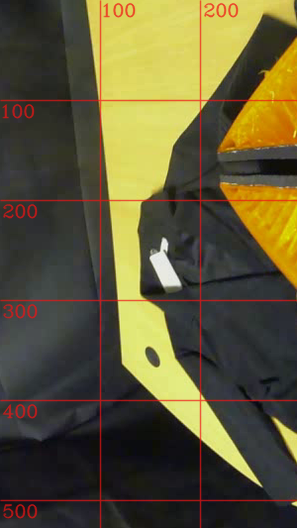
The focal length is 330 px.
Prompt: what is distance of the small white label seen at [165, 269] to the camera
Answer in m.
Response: Depth: 0.557 m.

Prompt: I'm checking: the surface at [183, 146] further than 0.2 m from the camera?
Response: Yes

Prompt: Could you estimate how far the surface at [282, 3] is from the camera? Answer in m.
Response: The surface at [282, 3] sits about 0.225 m away.

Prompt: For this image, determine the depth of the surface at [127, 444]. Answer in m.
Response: That's 1.106 m.

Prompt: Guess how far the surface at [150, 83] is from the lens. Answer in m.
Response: The camera is 0.431 m from the surface at [150, 83].

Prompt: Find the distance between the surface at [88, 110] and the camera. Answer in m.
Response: I'd estimate 0.761 m.

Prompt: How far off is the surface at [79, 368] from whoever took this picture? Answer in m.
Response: The camera is 1.074 m from the surface at [79, 368].

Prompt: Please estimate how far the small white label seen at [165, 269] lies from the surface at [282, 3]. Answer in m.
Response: Looks like 0.440 m.

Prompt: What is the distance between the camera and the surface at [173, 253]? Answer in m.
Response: 0.518 m.

